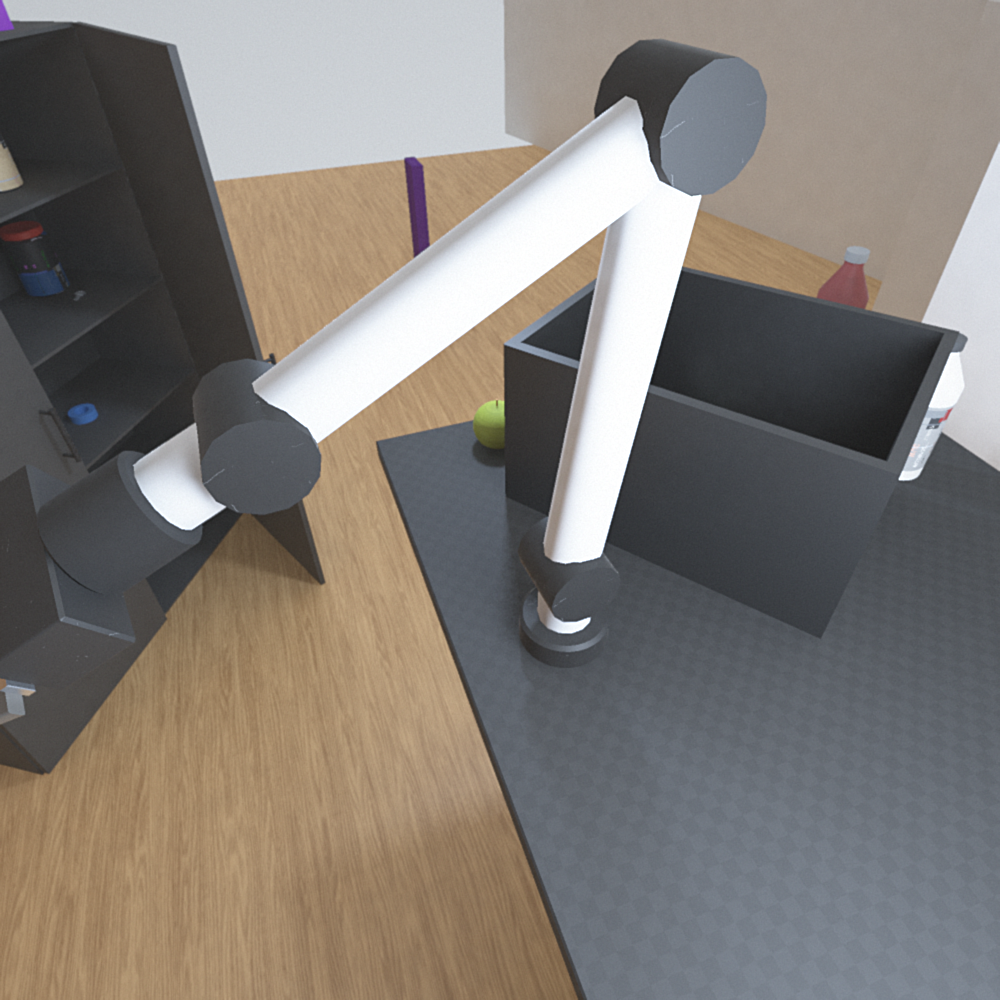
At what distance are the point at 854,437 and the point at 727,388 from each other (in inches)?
6.73

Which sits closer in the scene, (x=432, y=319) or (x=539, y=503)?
(x=432, y=319)

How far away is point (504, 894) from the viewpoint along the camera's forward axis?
4.027ft

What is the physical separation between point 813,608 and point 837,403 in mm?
302

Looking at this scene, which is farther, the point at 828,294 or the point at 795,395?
the point at 828,294

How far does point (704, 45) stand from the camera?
3.515 m

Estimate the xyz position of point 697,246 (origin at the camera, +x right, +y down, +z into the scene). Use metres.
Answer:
(1.028, -1.320, 3.511)

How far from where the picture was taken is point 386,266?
3377 mm

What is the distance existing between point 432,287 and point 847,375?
627 millimetres

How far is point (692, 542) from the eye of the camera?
0.731 meters

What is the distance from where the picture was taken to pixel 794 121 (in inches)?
127.80

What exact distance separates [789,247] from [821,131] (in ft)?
1.750

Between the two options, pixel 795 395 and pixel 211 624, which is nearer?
pixel 795 395

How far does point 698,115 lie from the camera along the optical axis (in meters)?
0.373

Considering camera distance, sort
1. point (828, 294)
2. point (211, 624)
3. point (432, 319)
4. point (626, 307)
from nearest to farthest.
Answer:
point (432, 319), point (626, 307), point (828, 294), point (211, 624)

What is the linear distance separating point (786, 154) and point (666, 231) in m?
3.552

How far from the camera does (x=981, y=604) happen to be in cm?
73.3

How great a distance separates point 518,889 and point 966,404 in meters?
1.183

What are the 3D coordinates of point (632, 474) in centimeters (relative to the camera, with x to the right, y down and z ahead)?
(14.3, -2.7, 72.7)

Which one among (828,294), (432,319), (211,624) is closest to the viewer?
(432,319)

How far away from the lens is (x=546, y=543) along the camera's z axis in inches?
24.32

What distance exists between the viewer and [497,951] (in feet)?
3.808

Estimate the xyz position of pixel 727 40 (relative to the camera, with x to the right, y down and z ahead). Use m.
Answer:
(1.145, -2.312, 3.394)
